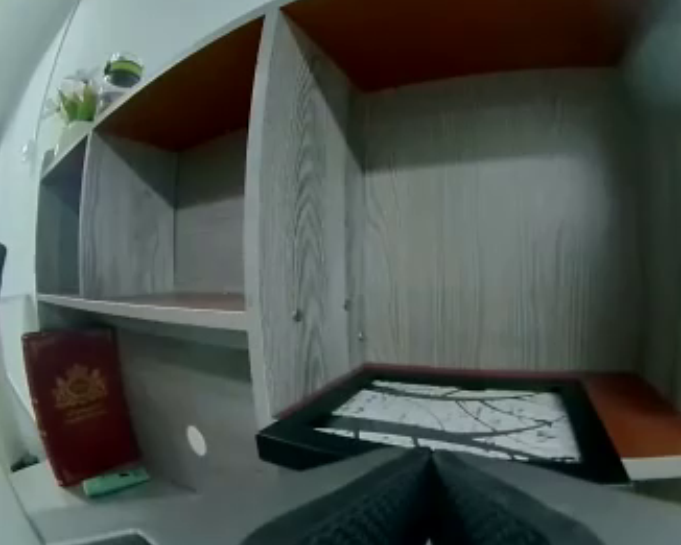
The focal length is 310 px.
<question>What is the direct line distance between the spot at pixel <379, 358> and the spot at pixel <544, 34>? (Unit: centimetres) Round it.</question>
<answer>Roughly 31 cm.</answer>
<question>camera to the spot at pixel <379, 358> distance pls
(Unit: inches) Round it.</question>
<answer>Estimated at 11 in.</answer>
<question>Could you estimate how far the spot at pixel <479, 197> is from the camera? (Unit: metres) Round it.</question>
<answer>The spot at pixel <479, 197> sits about 0.24 m away.</answer>
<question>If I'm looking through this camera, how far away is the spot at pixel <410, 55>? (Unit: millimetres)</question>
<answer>It's 227 mm away.</answer>
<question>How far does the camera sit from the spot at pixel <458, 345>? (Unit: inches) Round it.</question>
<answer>I'd estimate 10 in.</answer>
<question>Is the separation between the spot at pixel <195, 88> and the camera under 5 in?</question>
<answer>No</answer>
